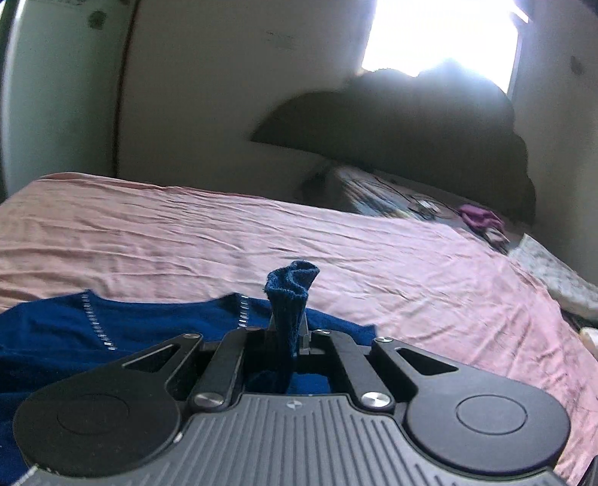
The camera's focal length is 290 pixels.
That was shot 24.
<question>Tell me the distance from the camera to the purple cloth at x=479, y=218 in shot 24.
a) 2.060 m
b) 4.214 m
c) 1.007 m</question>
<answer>c) 1.007 m</answer>
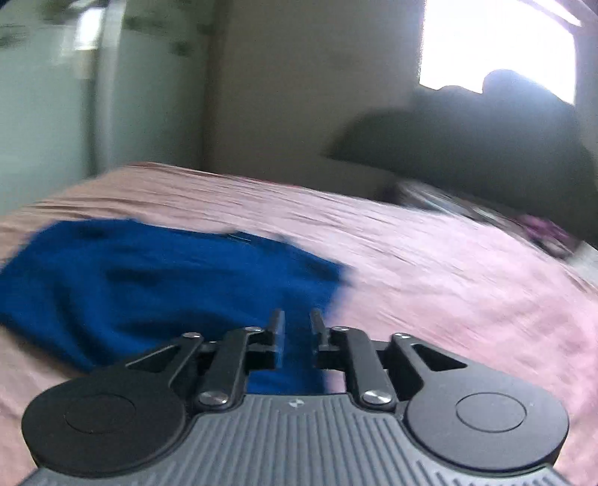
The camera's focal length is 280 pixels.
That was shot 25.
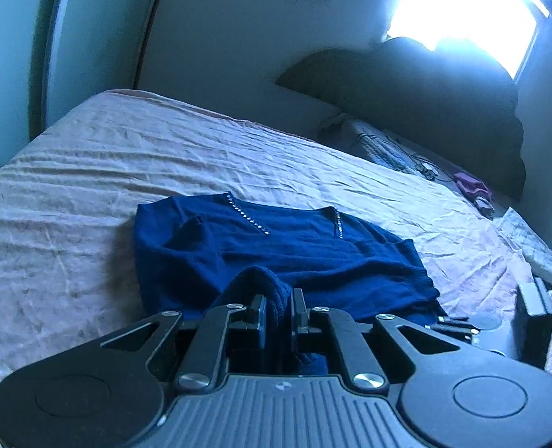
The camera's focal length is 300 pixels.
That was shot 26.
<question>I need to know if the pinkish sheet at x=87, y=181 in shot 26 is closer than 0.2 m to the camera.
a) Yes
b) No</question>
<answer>b) No</answer>
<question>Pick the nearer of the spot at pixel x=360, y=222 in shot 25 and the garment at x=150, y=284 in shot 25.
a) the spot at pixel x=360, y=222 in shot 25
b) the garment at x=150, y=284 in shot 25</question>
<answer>b) the garment at x=150, y=284 in shot 25</answer>
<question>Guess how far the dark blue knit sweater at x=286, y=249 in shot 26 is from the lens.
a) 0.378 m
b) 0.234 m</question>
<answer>a) 0.378 m</answer>
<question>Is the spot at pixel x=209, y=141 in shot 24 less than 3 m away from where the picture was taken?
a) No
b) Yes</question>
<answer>b) Yes</answer>
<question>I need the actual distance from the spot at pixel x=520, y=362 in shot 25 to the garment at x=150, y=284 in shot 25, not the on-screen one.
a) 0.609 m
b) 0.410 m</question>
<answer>b) 0.410 m</answer>
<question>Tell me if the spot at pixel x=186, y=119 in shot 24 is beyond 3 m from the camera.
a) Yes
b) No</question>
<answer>b) No</answer>
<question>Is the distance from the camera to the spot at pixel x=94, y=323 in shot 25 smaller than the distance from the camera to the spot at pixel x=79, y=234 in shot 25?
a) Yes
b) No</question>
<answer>a) Yes</answer>
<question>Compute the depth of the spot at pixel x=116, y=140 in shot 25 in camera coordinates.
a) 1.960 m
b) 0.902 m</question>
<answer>b) 0.902 m</answer>
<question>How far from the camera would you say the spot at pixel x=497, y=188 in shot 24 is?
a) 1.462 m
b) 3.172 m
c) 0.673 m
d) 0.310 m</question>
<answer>a) 1.462 m</answer>
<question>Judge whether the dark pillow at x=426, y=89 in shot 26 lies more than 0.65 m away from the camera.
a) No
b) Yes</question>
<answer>b) Yes</answer>
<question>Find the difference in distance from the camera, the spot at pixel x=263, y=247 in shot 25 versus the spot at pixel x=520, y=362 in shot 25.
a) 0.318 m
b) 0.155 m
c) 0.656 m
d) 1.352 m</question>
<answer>b) 0.155 m</answer>
